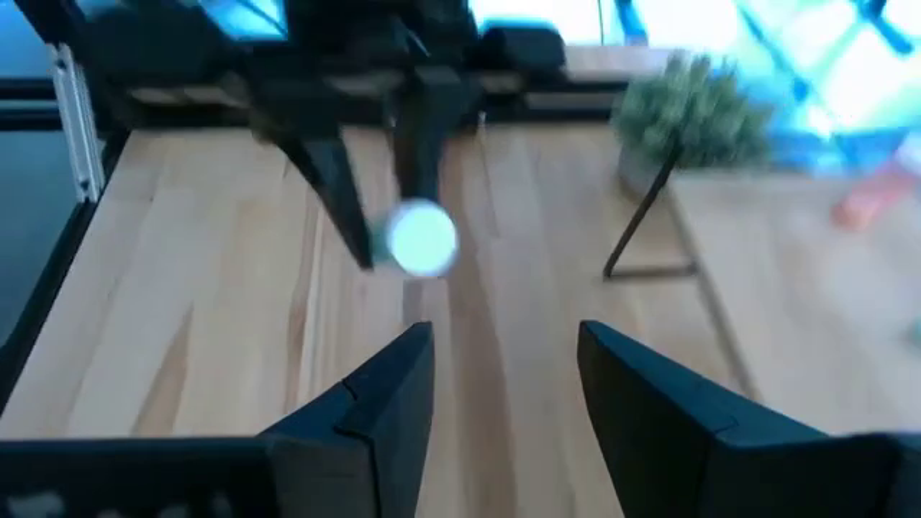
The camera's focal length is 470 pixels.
depth at the white cap near (x=420, y=232) ... 15.4 cm
the white cap near (x=420, y=232) est. width ... 2.4 cm
